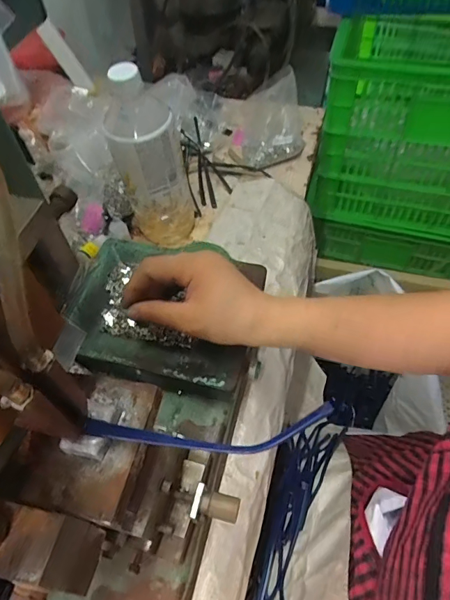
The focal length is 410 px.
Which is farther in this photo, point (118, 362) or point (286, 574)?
point (286, 574)

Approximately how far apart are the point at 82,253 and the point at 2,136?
288 millimetres

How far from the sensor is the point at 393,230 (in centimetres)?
235.8

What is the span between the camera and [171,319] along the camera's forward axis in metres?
0.358

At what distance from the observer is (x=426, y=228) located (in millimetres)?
2293

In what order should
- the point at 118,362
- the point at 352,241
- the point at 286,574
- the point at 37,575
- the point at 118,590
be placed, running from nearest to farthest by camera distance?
the point at 37,575, the point at 118,590, the point at 118,362, the point at 286,574, the point at 352,241

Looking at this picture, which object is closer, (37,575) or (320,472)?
(37,575)

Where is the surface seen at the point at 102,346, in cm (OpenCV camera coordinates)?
(-12.9, 4.9, 43.1)

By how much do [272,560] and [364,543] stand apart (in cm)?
16.1

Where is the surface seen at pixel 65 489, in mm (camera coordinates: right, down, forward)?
(-88, 105, 227)

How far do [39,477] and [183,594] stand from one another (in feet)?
0.584

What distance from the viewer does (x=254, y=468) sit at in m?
0.435

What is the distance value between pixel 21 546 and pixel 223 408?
9.08 inches

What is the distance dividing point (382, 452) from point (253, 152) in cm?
72.5

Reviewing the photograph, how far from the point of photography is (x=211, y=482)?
1.231 feet

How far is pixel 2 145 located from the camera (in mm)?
325

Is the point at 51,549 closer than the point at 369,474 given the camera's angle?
Yes

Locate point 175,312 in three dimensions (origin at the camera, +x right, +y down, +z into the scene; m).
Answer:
(-0.043, 0.011, 0.355)

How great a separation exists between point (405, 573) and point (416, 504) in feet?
0.158

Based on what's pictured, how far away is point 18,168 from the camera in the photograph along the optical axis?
0.342 m

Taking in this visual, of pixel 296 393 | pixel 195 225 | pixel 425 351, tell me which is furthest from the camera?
pixel 296 393

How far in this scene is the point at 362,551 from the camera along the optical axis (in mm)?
369

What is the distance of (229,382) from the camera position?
1.289ft
